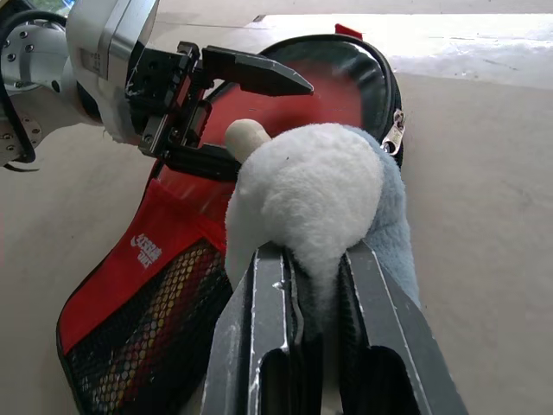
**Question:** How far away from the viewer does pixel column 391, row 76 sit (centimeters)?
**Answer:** 19.1 centimeters

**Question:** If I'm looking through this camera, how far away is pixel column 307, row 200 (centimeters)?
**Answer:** 7.7 centimeters

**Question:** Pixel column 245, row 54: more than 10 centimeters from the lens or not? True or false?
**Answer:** true

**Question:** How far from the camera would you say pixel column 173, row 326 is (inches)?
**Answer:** 6.9 inches

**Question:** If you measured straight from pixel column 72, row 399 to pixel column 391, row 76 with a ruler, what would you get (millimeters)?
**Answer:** 271 millimeters

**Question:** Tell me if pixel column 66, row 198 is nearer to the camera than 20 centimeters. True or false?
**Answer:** false

